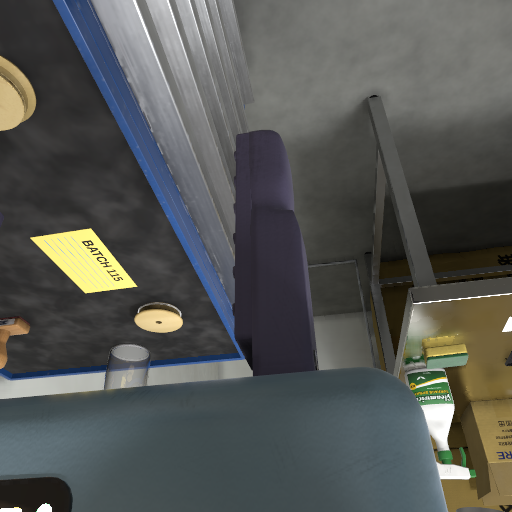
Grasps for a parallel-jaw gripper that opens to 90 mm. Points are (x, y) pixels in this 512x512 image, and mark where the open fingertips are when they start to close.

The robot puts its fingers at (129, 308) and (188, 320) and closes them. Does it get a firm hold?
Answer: Yes

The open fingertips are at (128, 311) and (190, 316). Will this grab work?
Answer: Yes

